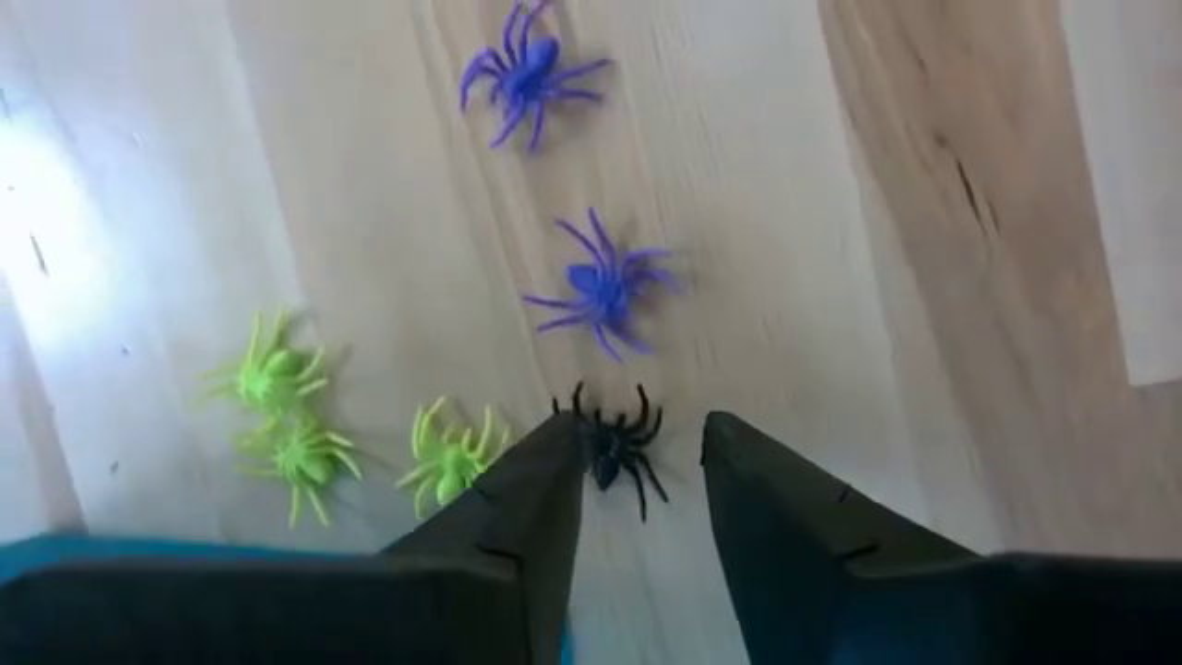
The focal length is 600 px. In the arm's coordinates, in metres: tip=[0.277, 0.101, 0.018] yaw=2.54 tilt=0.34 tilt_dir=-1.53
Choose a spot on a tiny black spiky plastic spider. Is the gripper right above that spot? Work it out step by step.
Tiny black spiky plastic spider: pixel (617, 440)
Spot straight below the gripper: (665, 410)
Gap right in the picture: about -0.011 m
Gap up in the picture: about -0.007 m
Picture right, in the arm's axes = (cos(yaw), sin(yaw)) = (cos(2.54), sin(2.54)) = (-0.824, 0.566)
Picture up, in the arm's axes = (-sin(yaw), cos(yaw)) = (-0.566, -0.824)
Move = gap right * picture right + gap up * picture up = -0.011 * (-0.824, 0.566) + (-0.007) * (-0.566, -0.824) = (0.013, 0.000) m
New position = tip + move = (0.277, 0.101) + (0.013, 0.000) = (0.290, 0.101) m
Distance to move = sqrt(0.013^2 + 0.000^2) = 0.013 m
Lined up (within 0.02 m)? 0.013 < 0.02, so yes
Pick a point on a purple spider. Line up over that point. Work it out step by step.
Purple spider: pixel (527, 80)
Spot straight below the gripper: (665, 410)
Gap right in the picture: about -0.031 m
Gap up in the picture: about 0.075 m
Picture right, in the arm's axes = (cos(yaw), sin(yaw)) = (cos(2.54), sin(2.54)) = (-0.824, 0.566)
Picture up, in the arm's axes = (-sin(yaw), cos(yaw)) = (-0.566, -0.824)
Move = gap right * picture right + gap up * picture up = -0.031 * (-0.824, 0.566) + 0.075 * (-0.566, -0.824) = (-0.017, -0.079) m
New position = tip + move = (0.277, 0.101) + (-0.017, -0.079) = (0.260, 0.022) m
Distance to move = sqrt((-0.017)^2 + (-0.079)^2) = 0.081 m
Already lined up (within 0.02 m)? 0.081 >= 0.02, so no
